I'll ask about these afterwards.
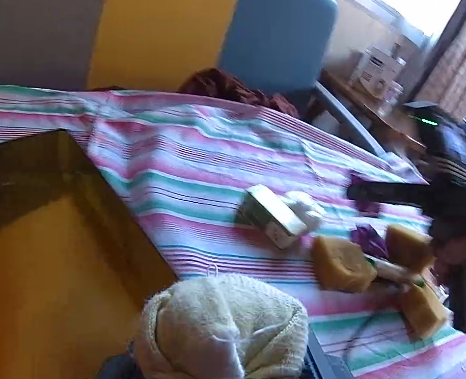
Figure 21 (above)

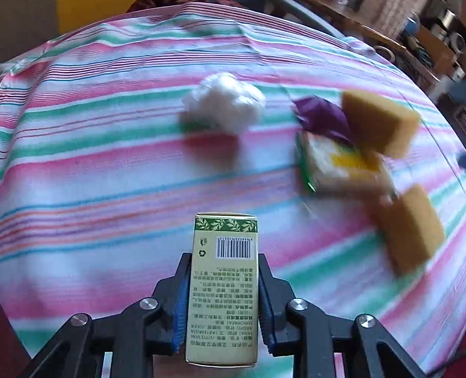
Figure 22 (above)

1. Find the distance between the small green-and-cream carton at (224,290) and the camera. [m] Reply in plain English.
It's 0.089 m away.
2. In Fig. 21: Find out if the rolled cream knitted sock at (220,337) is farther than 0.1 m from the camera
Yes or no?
No
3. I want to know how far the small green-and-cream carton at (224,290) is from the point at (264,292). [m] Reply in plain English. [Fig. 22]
roughly 0.016 m
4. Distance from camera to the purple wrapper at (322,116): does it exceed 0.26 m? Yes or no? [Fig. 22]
No
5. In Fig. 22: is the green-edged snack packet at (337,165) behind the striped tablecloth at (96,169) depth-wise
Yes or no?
Yes
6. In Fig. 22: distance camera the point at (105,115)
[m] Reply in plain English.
About 0.166 m.
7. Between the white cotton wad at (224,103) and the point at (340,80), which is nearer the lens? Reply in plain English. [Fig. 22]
Closer: the white cotton wad at (224,103)
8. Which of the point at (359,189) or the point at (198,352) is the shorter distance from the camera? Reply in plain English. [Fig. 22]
It looks like the point at (198,352) is nearer.
